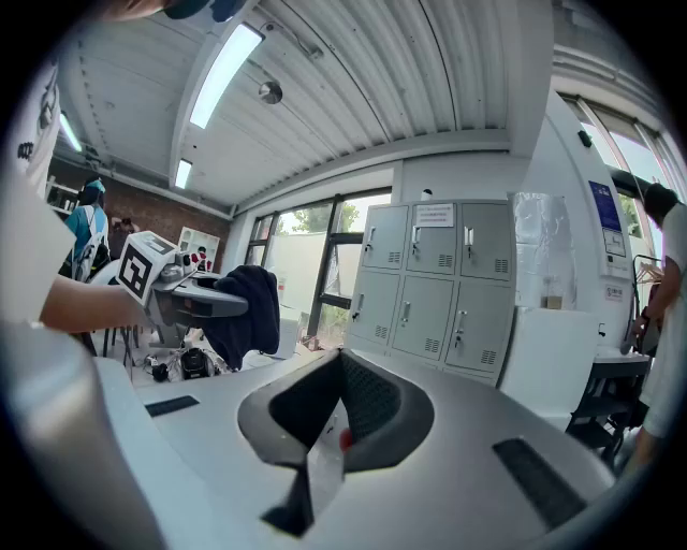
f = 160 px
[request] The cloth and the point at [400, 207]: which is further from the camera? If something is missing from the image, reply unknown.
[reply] The point at [400, 207]
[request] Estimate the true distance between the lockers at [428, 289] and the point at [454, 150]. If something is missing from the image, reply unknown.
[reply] 1.479 meters
